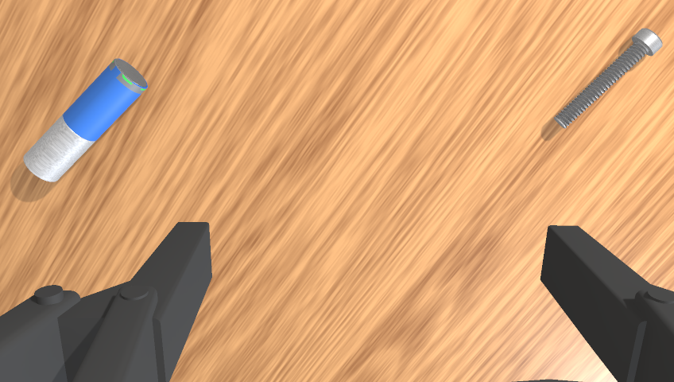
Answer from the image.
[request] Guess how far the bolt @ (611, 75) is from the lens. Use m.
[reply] Maybe 0.268m.
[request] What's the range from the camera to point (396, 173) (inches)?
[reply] About 11.4in from the camera.
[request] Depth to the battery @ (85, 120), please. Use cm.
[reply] 25.9cm.
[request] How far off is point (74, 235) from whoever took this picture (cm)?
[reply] Its depth is about 29.6cm.
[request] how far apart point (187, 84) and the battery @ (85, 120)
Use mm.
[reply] 48mm
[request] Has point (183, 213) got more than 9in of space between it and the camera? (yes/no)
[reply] yes
